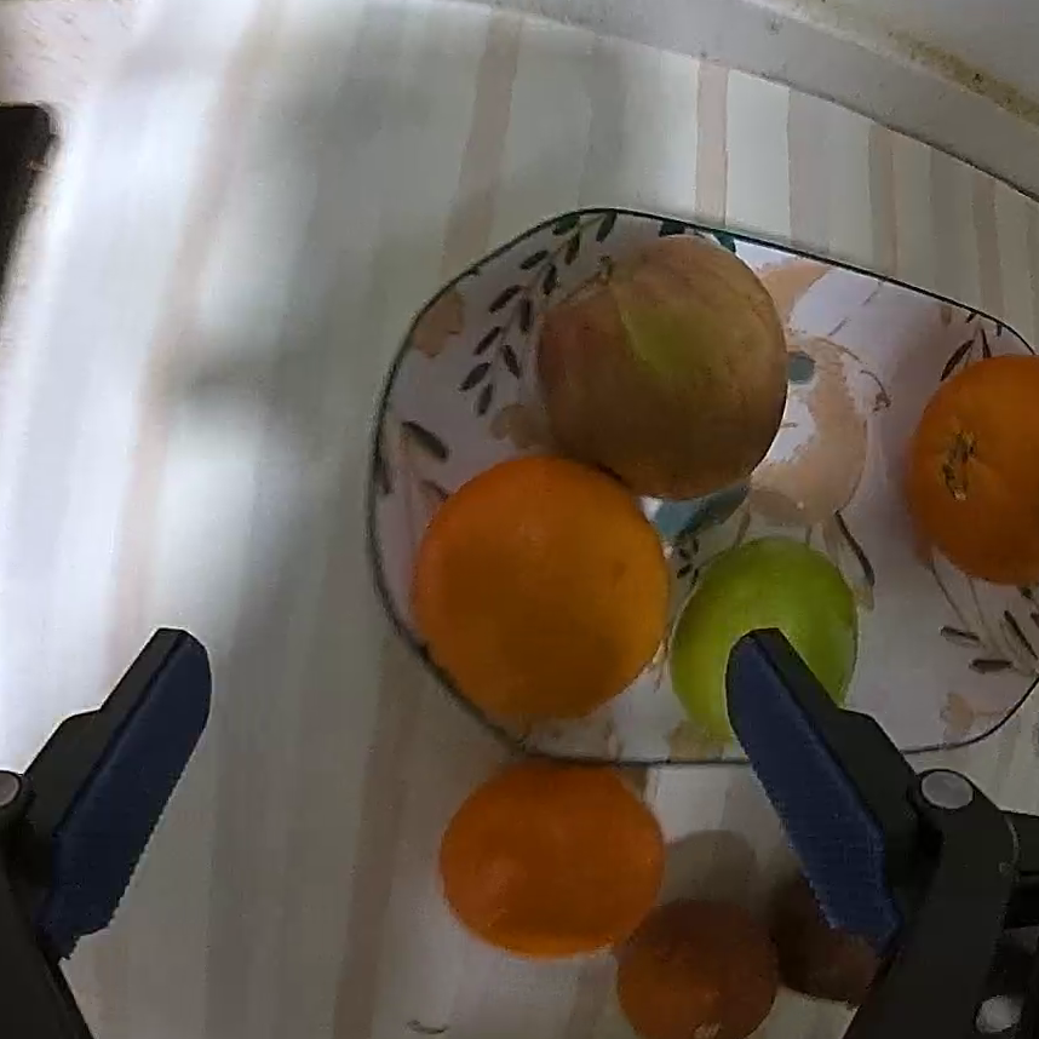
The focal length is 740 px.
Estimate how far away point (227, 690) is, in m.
0.201
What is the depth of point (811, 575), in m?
0.174
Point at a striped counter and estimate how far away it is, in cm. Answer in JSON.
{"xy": [242, 337], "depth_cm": 21.4}
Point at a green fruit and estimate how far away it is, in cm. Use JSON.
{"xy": [805, 603], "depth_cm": 16.9}
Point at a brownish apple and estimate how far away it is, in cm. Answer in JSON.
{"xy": [660, 367], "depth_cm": 16.2}
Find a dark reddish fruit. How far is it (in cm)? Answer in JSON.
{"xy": [696, 973], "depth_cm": 16.4}
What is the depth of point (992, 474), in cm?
17.4
